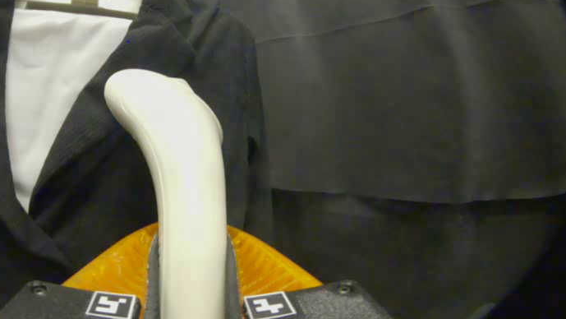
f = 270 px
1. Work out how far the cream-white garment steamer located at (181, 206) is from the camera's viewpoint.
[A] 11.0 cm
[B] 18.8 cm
[A]
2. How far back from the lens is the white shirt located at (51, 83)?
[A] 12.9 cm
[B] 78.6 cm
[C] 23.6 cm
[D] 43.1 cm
[A]
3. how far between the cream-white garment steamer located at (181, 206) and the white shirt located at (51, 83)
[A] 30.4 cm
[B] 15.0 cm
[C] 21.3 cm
[B]
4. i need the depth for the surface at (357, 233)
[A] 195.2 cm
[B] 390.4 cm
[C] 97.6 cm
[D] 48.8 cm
[D]
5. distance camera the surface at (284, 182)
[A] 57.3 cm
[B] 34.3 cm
[A]
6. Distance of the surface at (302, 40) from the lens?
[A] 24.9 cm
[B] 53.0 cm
[B]
